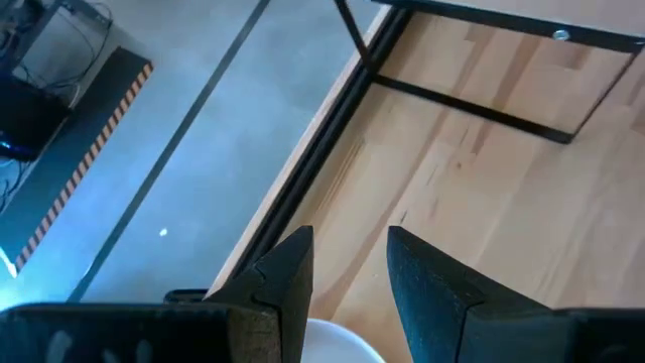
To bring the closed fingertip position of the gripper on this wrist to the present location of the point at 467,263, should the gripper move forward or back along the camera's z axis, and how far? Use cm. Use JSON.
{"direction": "forward", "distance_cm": 18.0}

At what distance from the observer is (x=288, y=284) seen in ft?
0.219

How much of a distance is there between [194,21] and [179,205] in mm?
1204

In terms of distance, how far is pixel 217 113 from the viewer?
5.575 feet

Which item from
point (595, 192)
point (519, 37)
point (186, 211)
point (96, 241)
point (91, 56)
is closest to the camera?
point (595, 192)

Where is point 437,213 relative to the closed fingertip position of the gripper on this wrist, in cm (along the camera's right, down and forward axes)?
(9.8, 0.9, 20.2)

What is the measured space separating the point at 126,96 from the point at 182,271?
50.10 inches

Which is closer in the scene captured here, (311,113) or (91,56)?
(311,113)

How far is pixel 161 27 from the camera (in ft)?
7.038

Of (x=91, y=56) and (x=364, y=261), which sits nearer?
(x=364, y=261)

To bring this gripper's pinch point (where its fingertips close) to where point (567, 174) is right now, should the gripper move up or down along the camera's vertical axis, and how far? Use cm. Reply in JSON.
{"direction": "up", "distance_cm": 2.7}

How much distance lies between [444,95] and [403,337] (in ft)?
0.800

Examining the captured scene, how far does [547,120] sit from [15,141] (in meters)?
2.875

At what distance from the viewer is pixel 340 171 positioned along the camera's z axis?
36.3cm

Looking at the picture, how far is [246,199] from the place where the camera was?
1.459m

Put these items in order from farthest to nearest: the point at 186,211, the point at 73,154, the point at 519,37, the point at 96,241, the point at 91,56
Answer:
the point at 91,56 → the point at 73,154 → the point at 96,241 → the point at 186,211 → the point at 519,37

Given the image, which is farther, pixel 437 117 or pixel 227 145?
pixel 227 145

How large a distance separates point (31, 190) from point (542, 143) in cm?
281.1

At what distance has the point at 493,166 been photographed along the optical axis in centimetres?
30.5

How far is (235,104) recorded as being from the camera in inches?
65.78

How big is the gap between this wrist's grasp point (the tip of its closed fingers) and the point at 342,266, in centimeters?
23.0

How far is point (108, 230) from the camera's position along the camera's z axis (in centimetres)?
175.0

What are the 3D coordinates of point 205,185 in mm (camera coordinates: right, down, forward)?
(-580, 4, 1583)

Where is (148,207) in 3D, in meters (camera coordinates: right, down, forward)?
(-0.912, 0.119, 1.683)

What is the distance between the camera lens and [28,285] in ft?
6.088

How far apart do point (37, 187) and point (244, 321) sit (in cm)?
279.6

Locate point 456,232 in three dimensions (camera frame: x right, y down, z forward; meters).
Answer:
(0.121, 0.044, 0.300)
